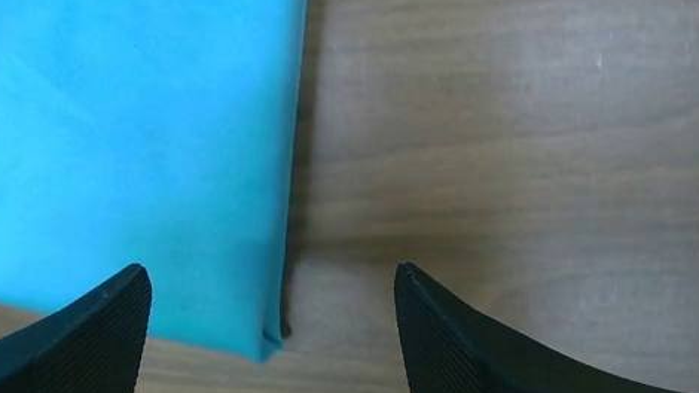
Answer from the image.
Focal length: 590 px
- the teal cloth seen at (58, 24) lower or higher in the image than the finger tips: higher
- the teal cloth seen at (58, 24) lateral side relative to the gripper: left
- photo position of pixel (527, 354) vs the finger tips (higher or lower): lower
